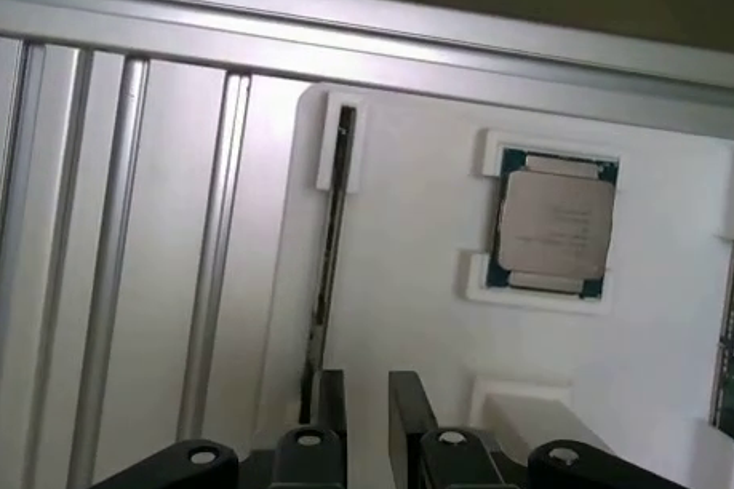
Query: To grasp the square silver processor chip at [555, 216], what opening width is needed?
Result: 4.1 cm
